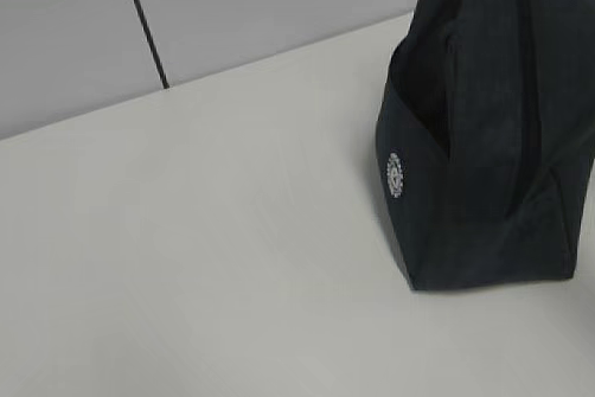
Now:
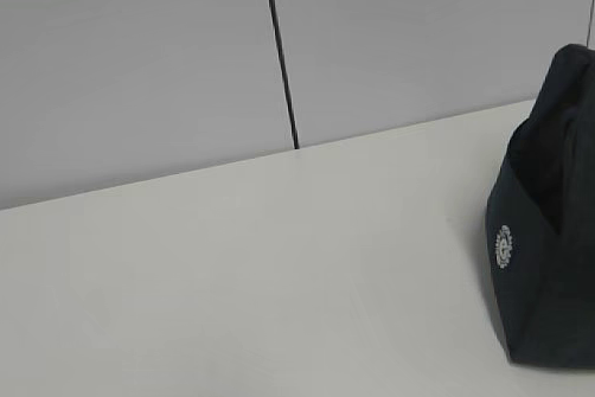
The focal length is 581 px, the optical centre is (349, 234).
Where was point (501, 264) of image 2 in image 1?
[395, 194]
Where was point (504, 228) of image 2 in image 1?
[393, 156]
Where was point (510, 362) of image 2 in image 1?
[412, 290]
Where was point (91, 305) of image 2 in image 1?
out of view
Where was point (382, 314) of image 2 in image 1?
[280, 260]
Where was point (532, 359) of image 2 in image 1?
[434, 285]
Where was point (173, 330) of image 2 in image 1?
[50, 310]
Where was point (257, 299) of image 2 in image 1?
[143, 262]
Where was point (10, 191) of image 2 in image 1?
out of view
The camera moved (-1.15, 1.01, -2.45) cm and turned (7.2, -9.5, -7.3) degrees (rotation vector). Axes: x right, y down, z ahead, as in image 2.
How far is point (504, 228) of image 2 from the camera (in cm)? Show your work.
Same point in image 1: (393, 156)
Lens distortion: small
With the camera's turn undone = (393, 156) rotated by (-7.2, 9.5, 7.3) degrees = (496, 241)
Parallax in y = 241 - 228 = 13 px
Pixels from centre = 241 - 234 = 7 px
Depth = (focal length * move down - pixels from centre * move ahead) / parallax = (581 * 1.01 - 7 * (-2.45)) / 13 = (586.81 - (-17.15)) / 13 = 603.96 / 13 = 46.5 cm
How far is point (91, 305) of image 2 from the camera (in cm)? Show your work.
Same point in image 1: out of view, so can't triangulate
Estimated depth: about 51.9 cm
